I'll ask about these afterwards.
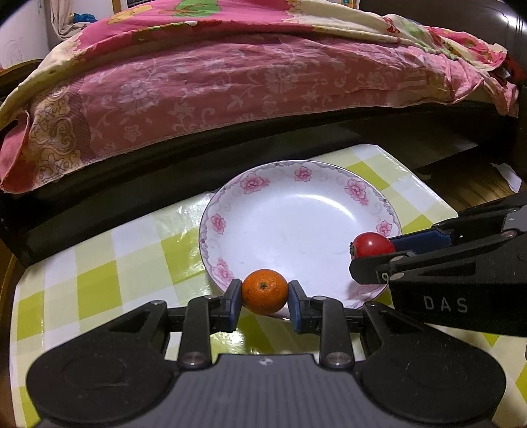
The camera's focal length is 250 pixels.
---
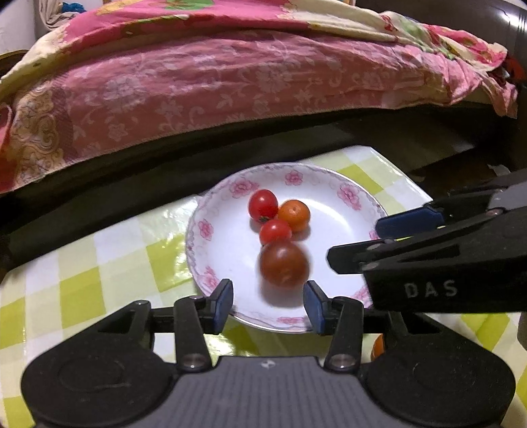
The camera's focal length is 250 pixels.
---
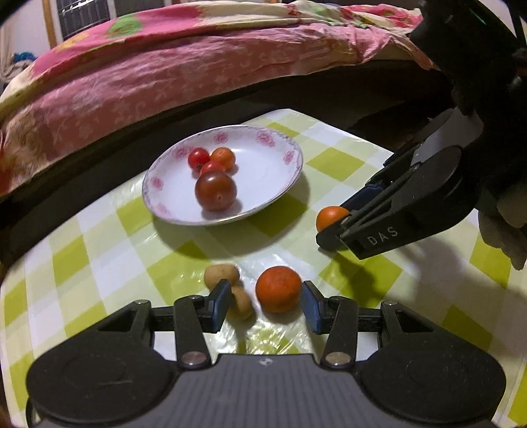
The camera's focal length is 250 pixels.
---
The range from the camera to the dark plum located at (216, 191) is 0.23 m.
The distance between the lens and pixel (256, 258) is 0.22 m.
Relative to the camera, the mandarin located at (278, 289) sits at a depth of 0.16 m.
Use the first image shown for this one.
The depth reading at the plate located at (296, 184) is 0.27 m.
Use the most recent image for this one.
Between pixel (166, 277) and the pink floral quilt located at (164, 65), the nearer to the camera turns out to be pixel (166, 277).
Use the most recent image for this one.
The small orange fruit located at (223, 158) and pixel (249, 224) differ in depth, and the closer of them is pixel (249, 224).
